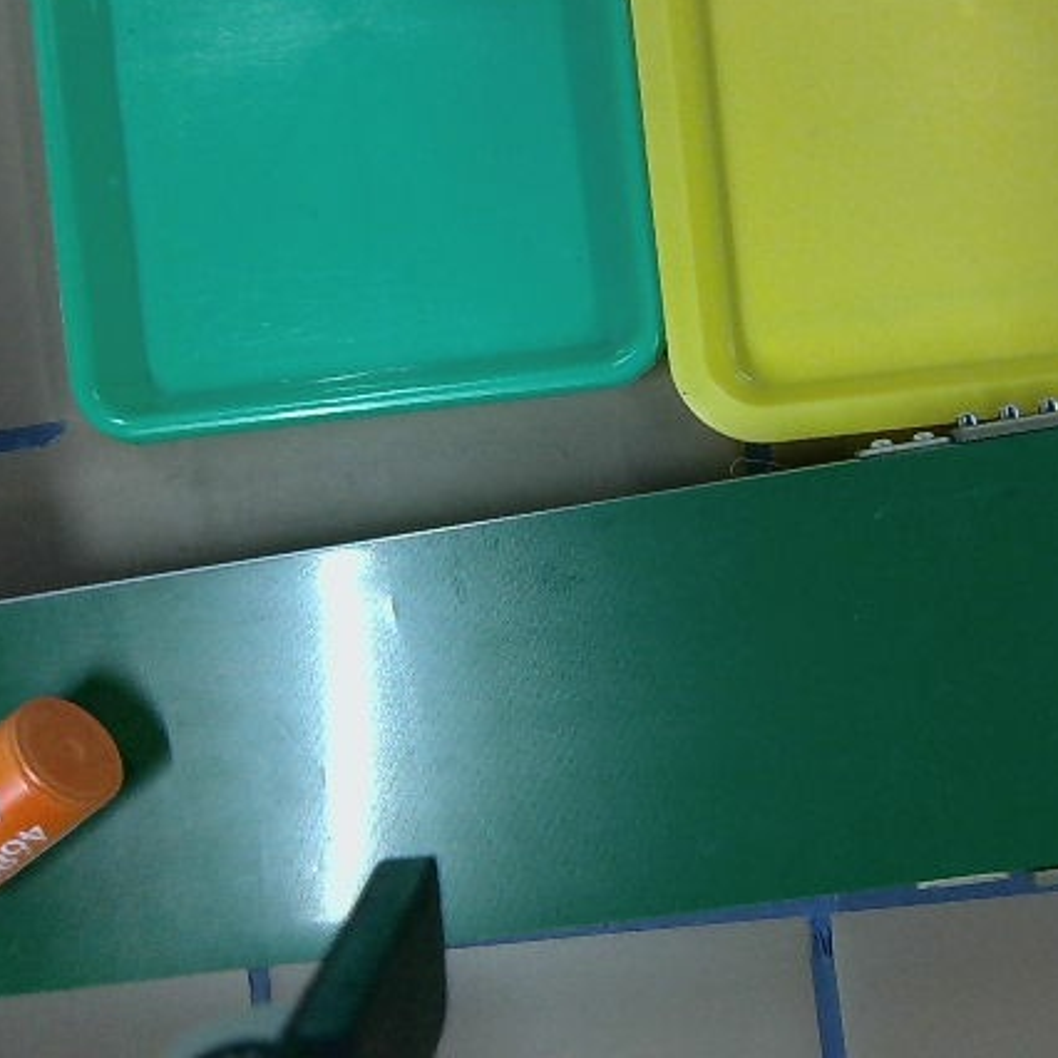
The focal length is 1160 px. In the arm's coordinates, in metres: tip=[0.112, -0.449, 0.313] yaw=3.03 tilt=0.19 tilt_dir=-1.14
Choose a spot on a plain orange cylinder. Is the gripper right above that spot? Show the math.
Plain orange cylinder: pixel (26, 786)
Spot straight below the gripper: (809, 661)
Gap right in the picture ≈ -0.276 m
Gap up in the picture ≈ -0.039 m
Picture right, in the arm's axes = (cos(yaw), sin(yaw)) = (cos(3.03), sin(3.03)) = (-0.994, 0.111)
Picture up, in the arm's axes = (-sin(yaw), cos(yaw)) = (-0.111, -0.994)
Move = gap right · picture right + gap up · picture up = -0.276 · (-0.994, 0.111) + (-0.039) · (-0.111, -0.994) = (0.279, 0.008) m
Target = tip + move = (0.112, -0.449) + (0.279, 0.008) = (0.391, -0.441) m
Length of the move = √(0.279² + 0.008²) = 0.279 m
Lined up (within 0.02 m)? 0.279 ≥ 0.02, so no
